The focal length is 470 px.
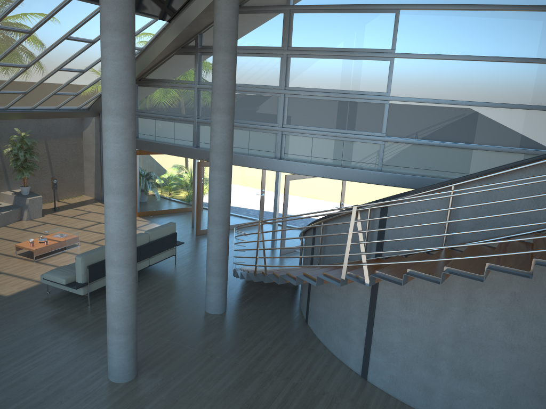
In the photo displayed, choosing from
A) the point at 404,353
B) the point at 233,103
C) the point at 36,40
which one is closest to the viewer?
the point at 404,353

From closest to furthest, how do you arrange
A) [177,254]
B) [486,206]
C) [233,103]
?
[486,206]
[233,103]
[177,254]

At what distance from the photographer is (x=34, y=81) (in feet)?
35.8

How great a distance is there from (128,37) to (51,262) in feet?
21.4

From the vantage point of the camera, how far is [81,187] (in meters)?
15.9

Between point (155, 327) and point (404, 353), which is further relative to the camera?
point (155, 327)

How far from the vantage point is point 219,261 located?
805cm

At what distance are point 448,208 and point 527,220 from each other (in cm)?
142

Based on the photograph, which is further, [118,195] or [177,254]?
[177,254]

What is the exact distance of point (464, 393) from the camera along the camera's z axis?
5.63m

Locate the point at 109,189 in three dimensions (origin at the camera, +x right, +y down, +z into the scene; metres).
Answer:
(-1.95, -0.18, 5.63)

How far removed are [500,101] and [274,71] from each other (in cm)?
498

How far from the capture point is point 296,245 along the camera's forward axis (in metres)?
11.8

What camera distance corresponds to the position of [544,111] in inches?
372

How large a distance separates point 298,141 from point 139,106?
527cm

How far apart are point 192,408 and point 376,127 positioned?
23.4 ft

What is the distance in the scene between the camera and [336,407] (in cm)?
601

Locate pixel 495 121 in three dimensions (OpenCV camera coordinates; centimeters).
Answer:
(457, -171, 973)

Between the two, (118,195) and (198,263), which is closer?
(118,195)

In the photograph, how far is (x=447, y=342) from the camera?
5663 millimetres

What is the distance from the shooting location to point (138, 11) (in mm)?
9636

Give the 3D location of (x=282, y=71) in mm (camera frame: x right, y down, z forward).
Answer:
(231, -3114, 11068)

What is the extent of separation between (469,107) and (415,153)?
55.6 inches
